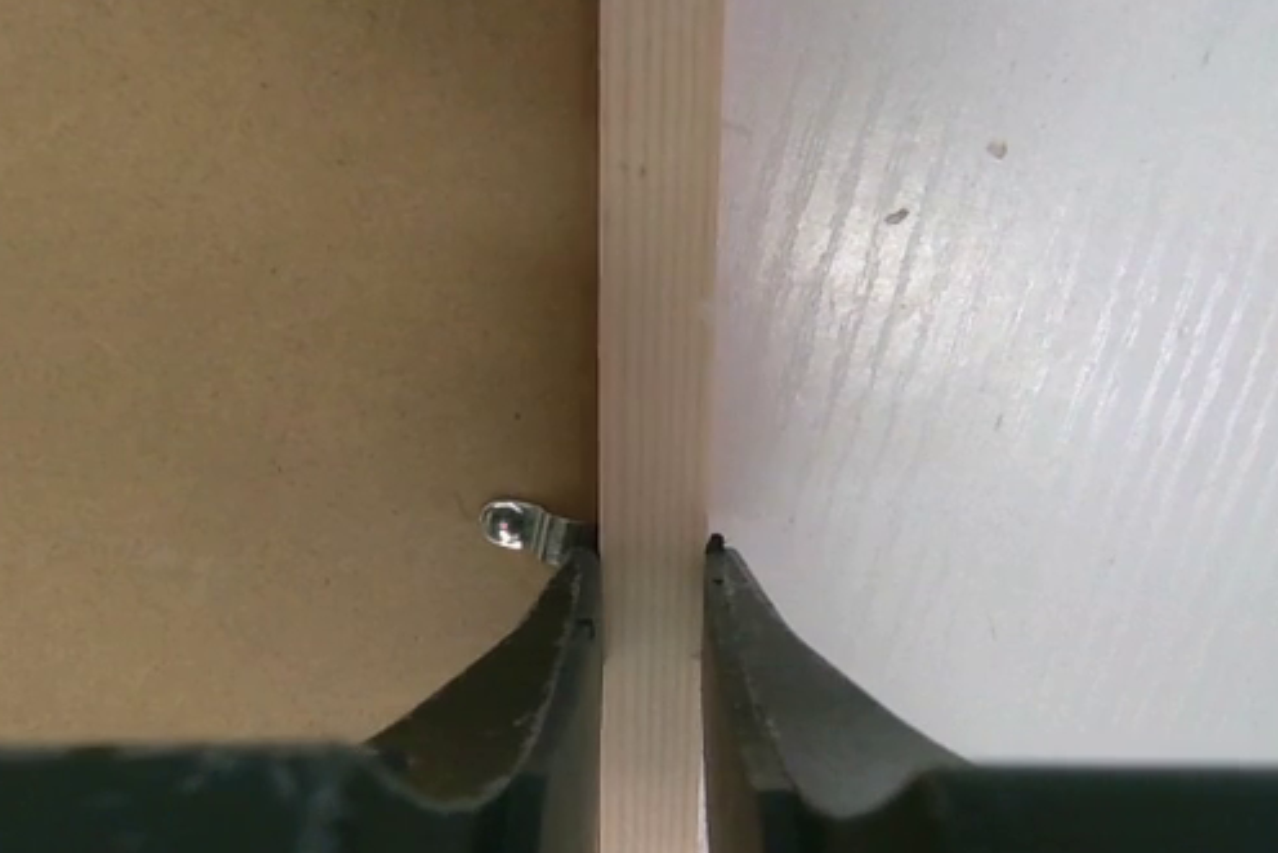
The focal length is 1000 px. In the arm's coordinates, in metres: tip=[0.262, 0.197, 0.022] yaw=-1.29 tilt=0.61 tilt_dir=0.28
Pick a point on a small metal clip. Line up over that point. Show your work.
Small metal clip: pixel (516, 524)
Going straight down, the gripper lands at: (660, 581)
Gap right in the image ≈ -0.022 m
Gap up in the image ≈ 0.006 m
Image right, in the arm's axes = (cos(yaw), sin(yaw)) = (cos(-1.29), sin(-1.29)) = (0.277, -0.961)
Image up, in the arm's axes = (-sin(yaw), cos(yaw)) = (0.961, 0.277)
Move = gap right * image right + gap up * image up = -0.022 * (0.277, -0.961) + 0.006 * (0.961, 0.277) = (0.000, 0.023) m
Goal = tip + move = (0.262, 0.197) + (0.000, 0.023) = (0.262, 0.220) m
Length of the move = sqrt(0.000^2 + 0.023^2) = 0.023 m
Lined up to begin with (within 0.02 m)? 0.023 >= 0.02, so no
